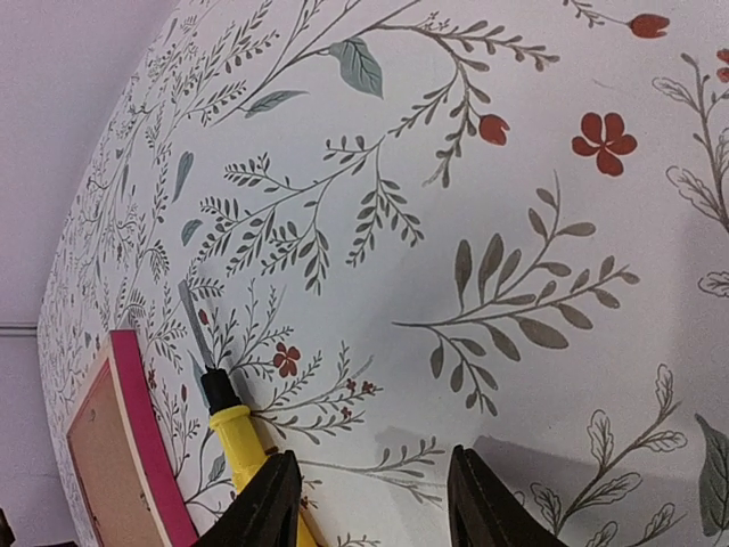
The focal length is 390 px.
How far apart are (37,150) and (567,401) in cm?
55.9

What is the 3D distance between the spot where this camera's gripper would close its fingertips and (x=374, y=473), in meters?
0.03

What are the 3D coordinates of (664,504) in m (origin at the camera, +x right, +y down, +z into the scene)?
(0.074, 0.058, 0.064)

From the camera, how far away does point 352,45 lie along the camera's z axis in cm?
13.2

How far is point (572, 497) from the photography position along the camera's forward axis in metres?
0.08

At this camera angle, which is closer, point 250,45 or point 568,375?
point 568,375

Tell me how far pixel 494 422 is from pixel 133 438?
217 millimetres

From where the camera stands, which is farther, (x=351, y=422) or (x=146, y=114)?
(x=146, y=114)

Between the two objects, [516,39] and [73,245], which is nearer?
[516,39]

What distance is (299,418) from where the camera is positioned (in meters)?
0.14

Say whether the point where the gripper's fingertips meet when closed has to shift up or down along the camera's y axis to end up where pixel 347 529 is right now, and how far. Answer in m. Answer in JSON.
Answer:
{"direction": "down", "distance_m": 0.043}

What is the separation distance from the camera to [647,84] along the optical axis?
73 mm

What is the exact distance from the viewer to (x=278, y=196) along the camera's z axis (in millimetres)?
150

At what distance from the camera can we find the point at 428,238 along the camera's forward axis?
0.361 ft

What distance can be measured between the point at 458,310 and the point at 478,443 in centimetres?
3.8

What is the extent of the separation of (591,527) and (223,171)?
0.20 metres

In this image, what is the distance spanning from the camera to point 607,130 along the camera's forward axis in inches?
3.17

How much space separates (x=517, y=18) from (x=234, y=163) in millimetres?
135

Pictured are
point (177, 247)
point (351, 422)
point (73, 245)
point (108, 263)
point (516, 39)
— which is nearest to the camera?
point (516, 39)

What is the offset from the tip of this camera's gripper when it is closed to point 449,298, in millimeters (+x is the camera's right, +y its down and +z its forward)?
(21, -45, 12)

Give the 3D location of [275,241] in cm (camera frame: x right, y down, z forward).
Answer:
(-3.6, -1.2, 14.9)

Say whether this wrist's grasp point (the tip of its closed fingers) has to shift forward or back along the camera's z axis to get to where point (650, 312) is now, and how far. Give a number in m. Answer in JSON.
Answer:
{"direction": "back", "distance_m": 0.020}

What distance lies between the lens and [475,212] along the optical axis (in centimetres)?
10.2

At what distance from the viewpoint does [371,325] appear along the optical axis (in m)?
0.12

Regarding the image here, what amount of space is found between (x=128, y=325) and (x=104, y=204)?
14.2 centimetres

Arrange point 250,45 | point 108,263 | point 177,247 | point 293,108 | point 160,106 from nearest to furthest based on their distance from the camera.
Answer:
point 293,108, point 250,45, point 177,247, point 160,106, point 108,263

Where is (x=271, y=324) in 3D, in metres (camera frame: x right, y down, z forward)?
(-0.037, 0.021, 0.148)
